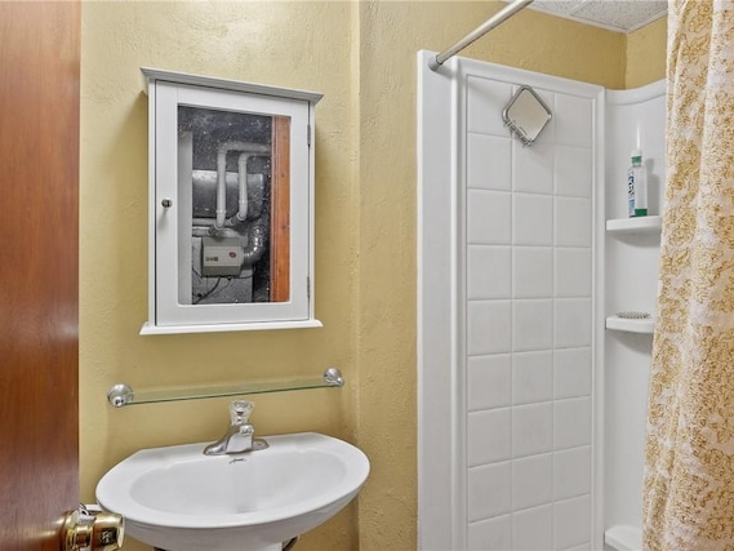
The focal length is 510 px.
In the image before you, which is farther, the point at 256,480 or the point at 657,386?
the point at 256,480

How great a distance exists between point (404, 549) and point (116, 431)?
2.81 ft

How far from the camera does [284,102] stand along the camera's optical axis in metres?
1.34

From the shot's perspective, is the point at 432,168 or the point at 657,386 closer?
the point at 657,386

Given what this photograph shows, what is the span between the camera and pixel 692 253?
2.58ft

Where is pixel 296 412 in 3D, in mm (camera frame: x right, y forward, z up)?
(-200, 1437, -387)

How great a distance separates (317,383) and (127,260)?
59cm

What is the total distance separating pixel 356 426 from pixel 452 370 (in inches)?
12.8

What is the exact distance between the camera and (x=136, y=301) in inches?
51.2

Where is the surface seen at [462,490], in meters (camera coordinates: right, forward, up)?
(0.29, 1.52, -0.65)

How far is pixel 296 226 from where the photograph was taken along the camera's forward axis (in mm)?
1355

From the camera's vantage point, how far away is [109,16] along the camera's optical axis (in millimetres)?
1276

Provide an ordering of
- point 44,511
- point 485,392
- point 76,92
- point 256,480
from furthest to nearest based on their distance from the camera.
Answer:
1. point 485,392
2. point 256,480
3. point 76,92
4. point 44,511

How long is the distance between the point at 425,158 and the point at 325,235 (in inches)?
14.5

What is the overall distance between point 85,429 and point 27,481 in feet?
3.08

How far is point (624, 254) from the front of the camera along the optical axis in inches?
69.5

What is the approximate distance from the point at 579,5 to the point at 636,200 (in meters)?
0.67

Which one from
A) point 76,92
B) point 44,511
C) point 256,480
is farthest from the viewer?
point 256,480

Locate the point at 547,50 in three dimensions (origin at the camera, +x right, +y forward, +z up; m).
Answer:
(0.61, 1.68, 0.75)

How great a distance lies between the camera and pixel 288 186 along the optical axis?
135cm

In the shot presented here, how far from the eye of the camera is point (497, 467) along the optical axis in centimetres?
158

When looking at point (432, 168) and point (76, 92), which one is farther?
point (432, 168)

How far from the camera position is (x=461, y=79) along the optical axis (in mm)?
1519
